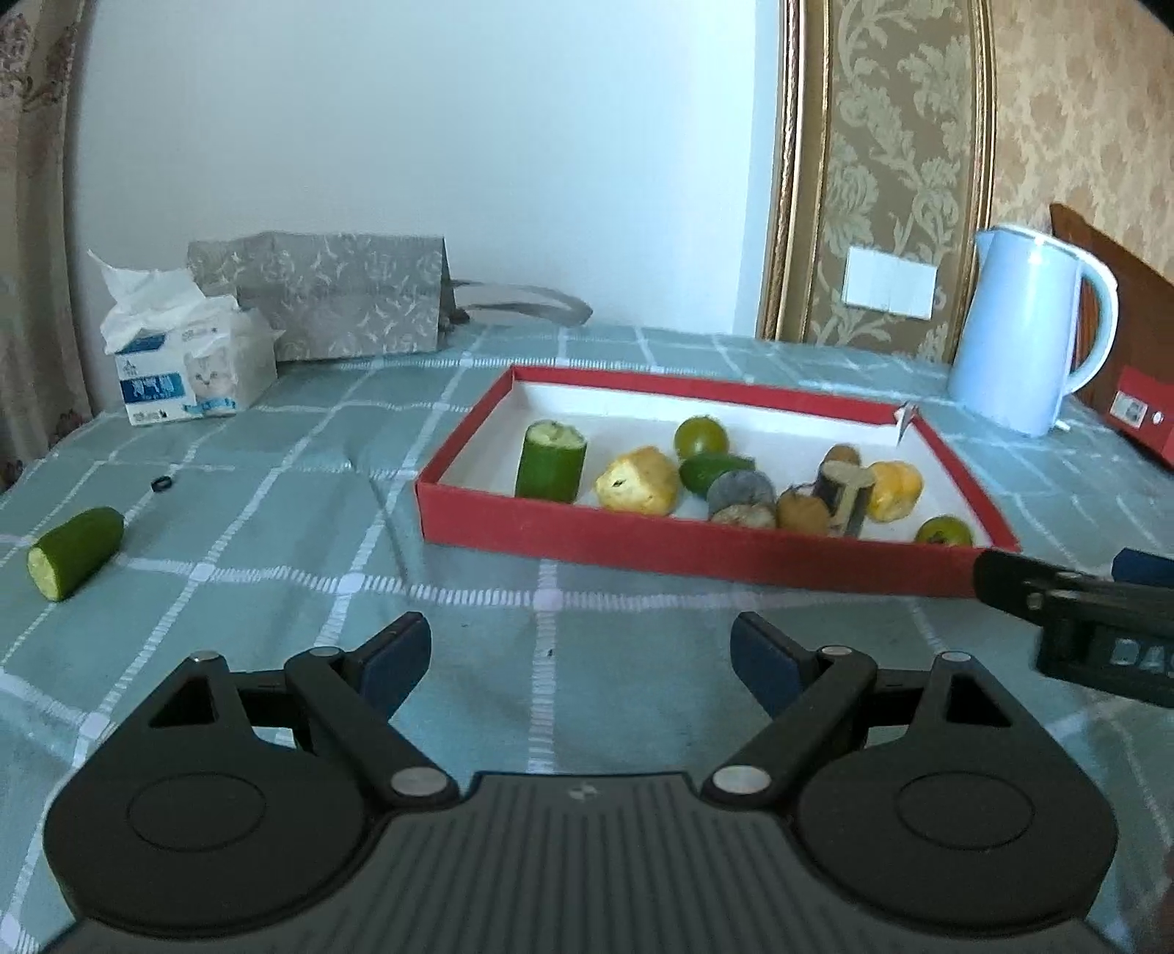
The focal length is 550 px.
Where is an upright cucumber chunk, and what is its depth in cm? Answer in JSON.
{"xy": [551, 461], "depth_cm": 28.3}
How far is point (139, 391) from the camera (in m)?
0.361
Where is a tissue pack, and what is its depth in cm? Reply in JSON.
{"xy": [184, 368], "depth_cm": 36.0}
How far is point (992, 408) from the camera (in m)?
0.497
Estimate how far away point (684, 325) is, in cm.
83.0
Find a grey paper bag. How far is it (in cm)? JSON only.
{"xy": [331, 294], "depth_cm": 48.3}
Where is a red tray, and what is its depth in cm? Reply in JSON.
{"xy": [705, 558], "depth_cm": 24.4}
